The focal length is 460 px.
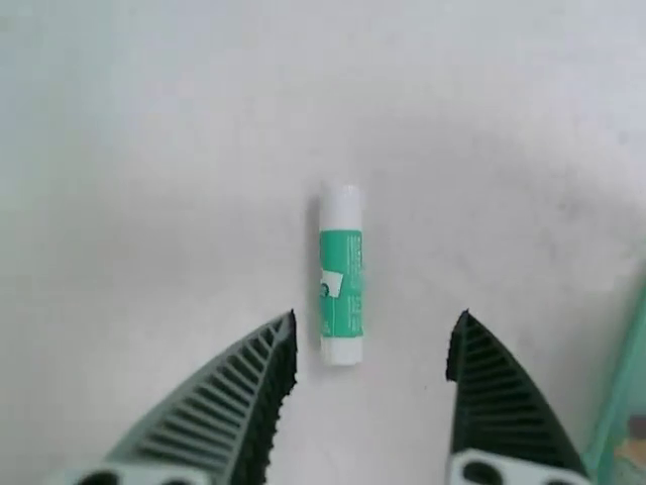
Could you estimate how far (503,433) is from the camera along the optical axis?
99 millimetres

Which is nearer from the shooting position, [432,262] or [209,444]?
[209,444]

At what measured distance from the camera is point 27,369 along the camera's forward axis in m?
0.238

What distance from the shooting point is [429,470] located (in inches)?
8.98

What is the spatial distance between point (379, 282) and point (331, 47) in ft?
0.391

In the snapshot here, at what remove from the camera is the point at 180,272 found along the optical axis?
232 mm

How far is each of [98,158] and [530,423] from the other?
219 mm

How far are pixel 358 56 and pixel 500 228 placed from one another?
0.109 meters

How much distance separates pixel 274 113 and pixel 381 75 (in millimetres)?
56

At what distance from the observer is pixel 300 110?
9.08 inches

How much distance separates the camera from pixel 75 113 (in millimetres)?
233

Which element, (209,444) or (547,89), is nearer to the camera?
(209,444)

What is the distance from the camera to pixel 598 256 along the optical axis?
0.714 ft

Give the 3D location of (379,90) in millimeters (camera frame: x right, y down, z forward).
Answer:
(33, -72, 227)

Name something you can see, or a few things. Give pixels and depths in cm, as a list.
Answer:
- glue stick (342,272): 21.2 cm

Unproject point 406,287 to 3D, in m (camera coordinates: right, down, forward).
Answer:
(0.046, 0.025, 0.226)

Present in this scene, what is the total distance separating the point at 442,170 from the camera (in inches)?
8.68
